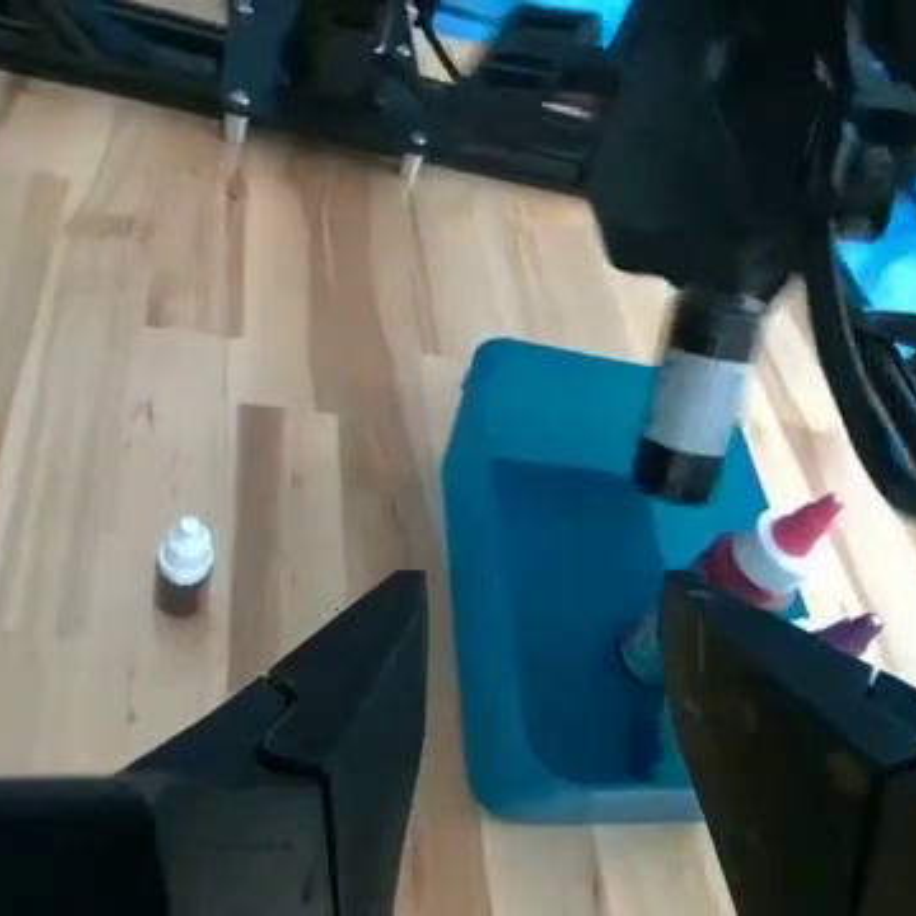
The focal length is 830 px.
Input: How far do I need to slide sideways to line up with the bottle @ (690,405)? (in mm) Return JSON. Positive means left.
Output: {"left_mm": -68}
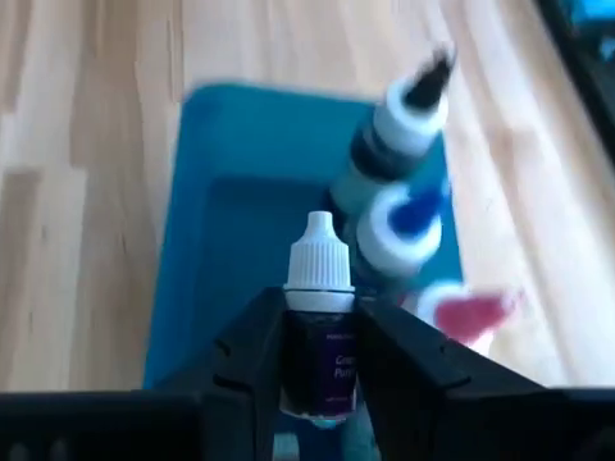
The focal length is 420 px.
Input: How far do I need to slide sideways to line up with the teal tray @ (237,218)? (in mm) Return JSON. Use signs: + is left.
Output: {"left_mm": 36}
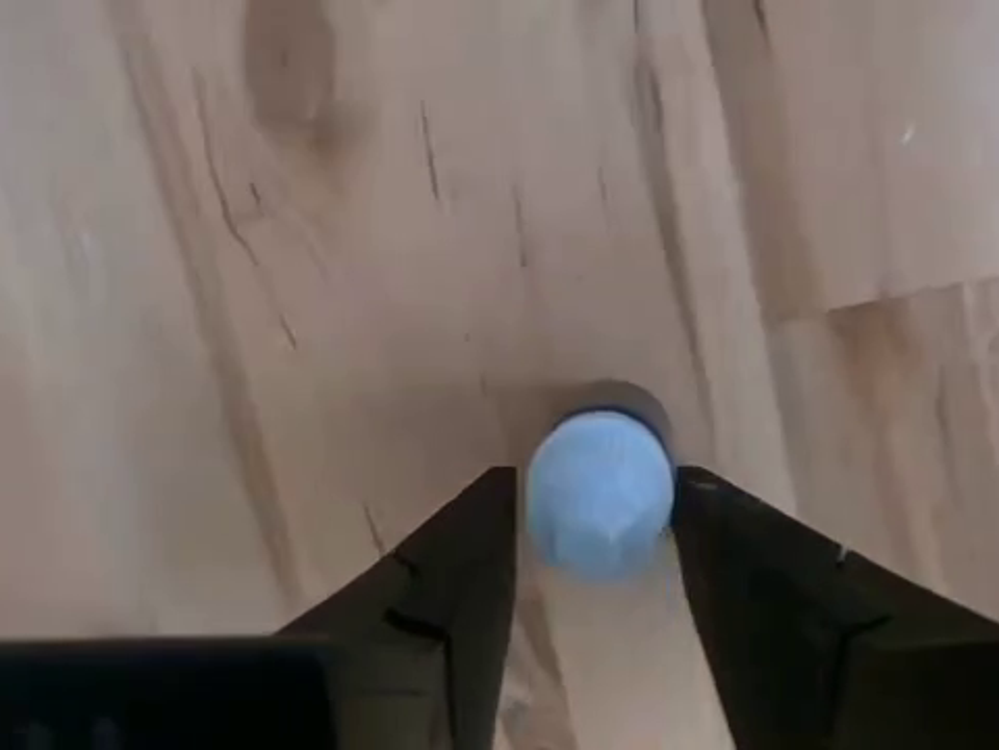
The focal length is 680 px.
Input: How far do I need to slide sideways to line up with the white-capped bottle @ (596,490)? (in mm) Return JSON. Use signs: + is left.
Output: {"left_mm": 3}
